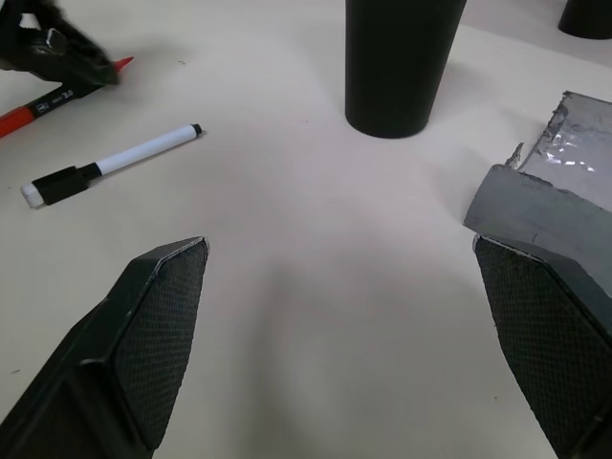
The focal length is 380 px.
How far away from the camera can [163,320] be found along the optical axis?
2.82 inches

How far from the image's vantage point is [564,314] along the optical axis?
0.216 ft

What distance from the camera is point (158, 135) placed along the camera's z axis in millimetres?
255

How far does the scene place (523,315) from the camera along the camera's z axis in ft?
0.257

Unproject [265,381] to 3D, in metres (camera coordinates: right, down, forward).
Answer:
(-0.013, 0.054, 0.135)

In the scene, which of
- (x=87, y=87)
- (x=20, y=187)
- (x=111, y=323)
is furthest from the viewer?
(x=87, y=87)

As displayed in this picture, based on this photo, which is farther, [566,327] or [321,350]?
[321,350]

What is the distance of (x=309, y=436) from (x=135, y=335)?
8.4cm

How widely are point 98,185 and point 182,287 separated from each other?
17.0 centimetres

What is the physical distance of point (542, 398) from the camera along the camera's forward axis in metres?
0.071

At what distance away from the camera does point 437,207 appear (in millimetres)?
202

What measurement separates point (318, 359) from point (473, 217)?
0.107 m

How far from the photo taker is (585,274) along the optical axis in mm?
70

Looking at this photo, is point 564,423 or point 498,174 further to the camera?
point 498,174

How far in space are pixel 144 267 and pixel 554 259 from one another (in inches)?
3.14

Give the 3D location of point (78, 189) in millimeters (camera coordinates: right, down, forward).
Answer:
(-127, -22, 214)

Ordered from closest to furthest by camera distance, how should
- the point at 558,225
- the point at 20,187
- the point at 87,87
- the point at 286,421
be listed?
the point at 286,421 → the point at 558,225 → the point at 20,187 → the point at 87,87

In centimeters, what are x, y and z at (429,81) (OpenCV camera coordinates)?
(7.8, -9.0, 22.9)

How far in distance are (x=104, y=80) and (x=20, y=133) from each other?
6.9 cm

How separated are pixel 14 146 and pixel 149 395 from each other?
10.21 inches

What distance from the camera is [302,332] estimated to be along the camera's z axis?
148 mm

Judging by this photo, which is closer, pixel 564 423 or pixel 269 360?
pixel 564 423

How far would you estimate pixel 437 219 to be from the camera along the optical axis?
0.642ft
